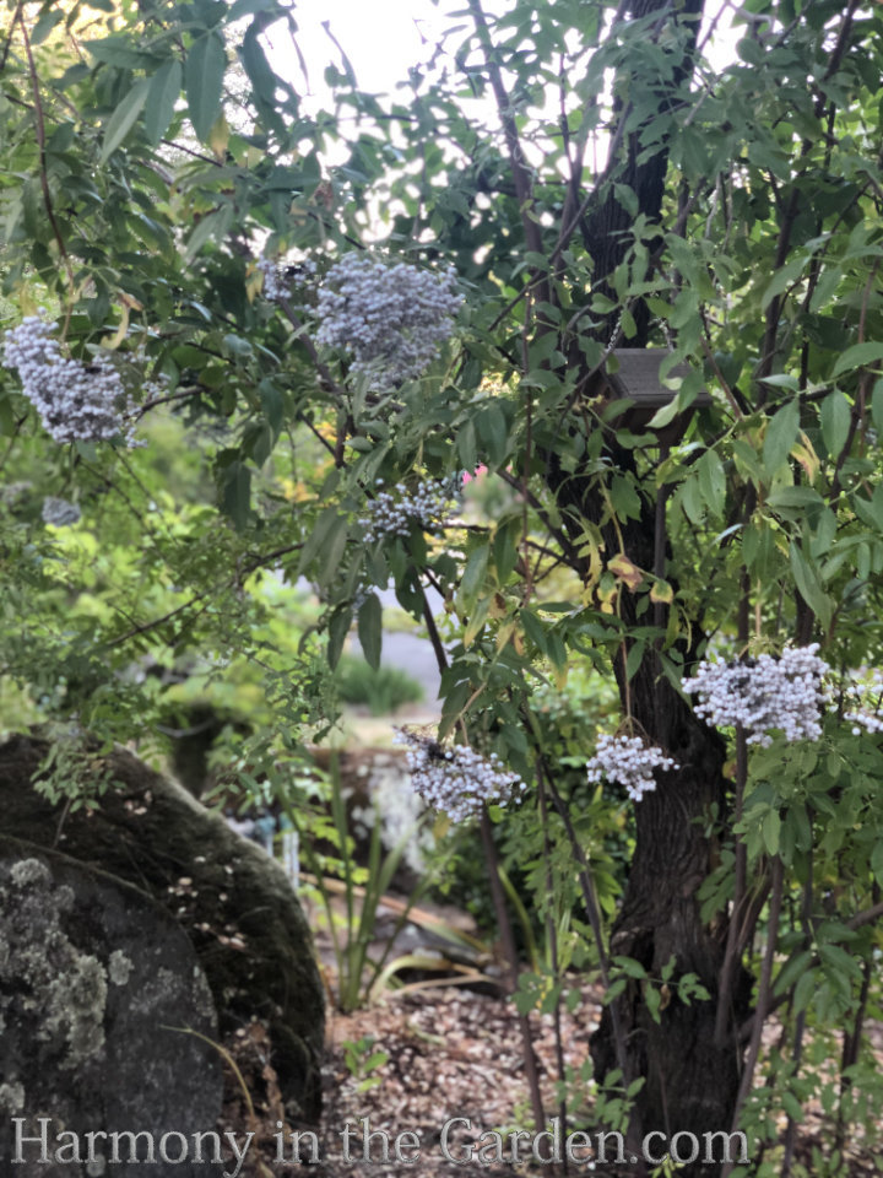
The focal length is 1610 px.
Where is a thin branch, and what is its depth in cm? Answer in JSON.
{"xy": [42, 152], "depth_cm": 175.9}
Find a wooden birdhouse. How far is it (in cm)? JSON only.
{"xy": [644, 392], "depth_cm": 187.2}
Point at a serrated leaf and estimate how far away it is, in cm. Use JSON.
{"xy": [205, 82], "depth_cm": 153.6}
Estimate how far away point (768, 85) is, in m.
1.756
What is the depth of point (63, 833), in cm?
250.8
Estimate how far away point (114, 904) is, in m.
2.444
